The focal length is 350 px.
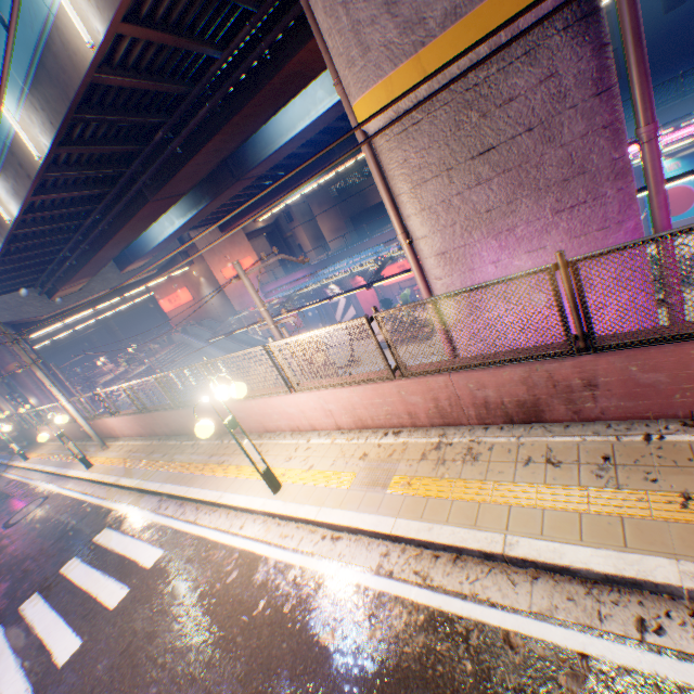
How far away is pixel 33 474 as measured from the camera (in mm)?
16734

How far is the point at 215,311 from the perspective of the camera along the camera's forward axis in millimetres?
38281

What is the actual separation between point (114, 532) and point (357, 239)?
51.1 m

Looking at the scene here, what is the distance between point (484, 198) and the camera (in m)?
5.23

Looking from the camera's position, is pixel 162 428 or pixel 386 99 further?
pixel 162 428

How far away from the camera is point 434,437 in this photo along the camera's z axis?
568 centimetres

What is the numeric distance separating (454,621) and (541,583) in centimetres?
93

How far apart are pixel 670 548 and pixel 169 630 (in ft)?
20.2

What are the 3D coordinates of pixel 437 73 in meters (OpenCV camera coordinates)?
(0.73, -2.21, 2.80)

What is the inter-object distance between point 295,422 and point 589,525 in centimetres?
557

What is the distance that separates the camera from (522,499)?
13.3 ft

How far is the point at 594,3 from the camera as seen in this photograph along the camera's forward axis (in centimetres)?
385

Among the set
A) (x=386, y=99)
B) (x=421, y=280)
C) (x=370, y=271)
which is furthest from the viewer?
(x=370, y=271)

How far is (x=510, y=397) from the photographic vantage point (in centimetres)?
488

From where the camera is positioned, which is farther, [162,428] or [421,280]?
[162,428]

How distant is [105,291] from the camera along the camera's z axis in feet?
90.4

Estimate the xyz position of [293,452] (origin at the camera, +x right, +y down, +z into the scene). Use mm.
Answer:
(-1123, 2211, 7258)

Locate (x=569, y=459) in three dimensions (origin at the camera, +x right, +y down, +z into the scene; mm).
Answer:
(2712, 1366, 4223)

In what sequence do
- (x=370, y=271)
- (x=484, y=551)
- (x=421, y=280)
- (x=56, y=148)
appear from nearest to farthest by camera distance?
(x=484, y=551) < (x=421, y=280) < (x=56, y=148) < (x=370, y=271)

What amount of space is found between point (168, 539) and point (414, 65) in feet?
30.1

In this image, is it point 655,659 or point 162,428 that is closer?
point 655,659

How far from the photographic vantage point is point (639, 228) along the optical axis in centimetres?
469

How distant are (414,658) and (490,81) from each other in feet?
21.9
